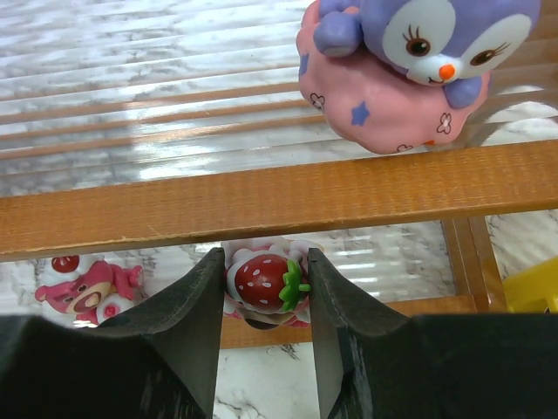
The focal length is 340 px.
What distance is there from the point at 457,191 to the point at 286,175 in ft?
0.165

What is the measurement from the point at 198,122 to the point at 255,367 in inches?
7.88

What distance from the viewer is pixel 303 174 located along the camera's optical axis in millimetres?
104

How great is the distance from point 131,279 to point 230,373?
0.093m

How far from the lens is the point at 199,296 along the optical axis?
0.305ft

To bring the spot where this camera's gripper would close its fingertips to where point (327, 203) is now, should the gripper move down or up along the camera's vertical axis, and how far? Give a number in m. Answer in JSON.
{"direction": "up", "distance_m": 0.022}

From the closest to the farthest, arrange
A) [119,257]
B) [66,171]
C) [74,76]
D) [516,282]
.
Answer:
[516,282], [119,257], [66,171], [74,76]

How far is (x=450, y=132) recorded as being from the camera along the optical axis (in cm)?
9.1

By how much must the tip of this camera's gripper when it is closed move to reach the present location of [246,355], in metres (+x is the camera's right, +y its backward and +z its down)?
(-0.018, -0.089, 0.081)

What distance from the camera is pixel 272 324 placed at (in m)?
0.143

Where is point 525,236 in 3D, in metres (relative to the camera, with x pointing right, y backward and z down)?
(0.178, -0.247, 0.018)

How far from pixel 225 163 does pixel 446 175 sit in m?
0.205

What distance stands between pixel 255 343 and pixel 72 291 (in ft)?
0.363

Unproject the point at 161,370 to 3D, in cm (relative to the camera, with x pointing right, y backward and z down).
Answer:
(-2.2, -6.3, 3.0)

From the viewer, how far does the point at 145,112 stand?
30.0cm

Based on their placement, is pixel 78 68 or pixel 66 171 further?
pixel 78 68

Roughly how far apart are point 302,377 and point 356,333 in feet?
0.639

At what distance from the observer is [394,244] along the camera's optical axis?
0.827 feet

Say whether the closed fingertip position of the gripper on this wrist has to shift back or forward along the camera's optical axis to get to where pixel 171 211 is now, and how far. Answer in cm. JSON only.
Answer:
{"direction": "back", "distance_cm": 4.5}

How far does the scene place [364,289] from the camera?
9.65 inches

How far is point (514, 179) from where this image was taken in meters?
0.099

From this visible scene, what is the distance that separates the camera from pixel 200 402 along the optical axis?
9.2 cm

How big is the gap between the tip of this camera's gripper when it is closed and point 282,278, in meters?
0.032

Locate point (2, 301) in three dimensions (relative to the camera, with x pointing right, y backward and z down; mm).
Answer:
(-215, -260, 69)

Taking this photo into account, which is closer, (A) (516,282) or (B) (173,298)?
(B) (173,298)

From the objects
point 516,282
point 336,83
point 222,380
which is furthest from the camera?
point 222,380

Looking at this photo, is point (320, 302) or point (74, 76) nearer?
point (320, 302)
